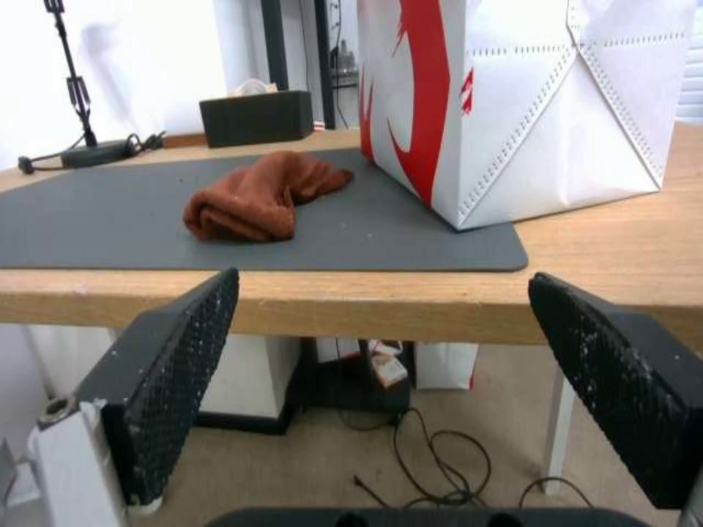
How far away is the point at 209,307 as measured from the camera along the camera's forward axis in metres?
0.099

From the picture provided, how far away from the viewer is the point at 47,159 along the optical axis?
0.866 meters

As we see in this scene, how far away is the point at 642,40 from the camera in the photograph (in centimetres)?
28.0

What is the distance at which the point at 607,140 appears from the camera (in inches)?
11.70

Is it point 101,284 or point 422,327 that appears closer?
point 422,327

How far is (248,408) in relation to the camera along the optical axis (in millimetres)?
1191

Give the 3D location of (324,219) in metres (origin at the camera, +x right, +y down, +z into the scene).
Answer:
(-0.029, -0.035, 0.341)

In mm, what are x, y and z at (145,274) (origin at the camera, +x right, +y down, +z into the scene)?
(-167, 4, 281)

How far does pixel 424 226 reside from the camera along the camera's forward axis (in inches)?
11.96

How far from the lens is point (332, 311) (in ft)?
0.746

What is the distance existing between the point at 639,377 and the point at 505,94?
0.740 ft

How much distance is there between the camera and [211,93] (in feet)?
2.802

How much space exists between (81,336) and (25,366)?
8.88 inches

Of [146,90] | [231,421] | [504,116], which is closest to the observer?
[504,116]

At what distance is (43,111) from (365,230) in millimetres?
1120

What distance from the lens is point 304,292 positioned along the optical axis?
0.771 ft

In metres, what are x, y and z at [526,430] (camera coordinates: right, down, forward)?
(0.538, 0.382, 1.126)

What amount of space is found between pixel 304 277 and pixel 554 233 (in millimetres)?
191

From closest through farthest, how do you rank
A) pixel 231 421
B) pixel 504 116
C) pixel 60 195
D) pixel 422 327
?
1. pixel 422 327
2. pixel 504 116
3. pixel 60 195
4. pixel 231 421

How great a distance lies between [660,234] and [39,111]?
133.0cm

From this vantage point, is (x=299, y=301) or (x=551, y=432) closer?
(x=299, y=301)

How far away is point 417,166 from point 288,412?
3.433 feet

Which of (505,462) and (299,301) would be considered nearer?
(299,301)
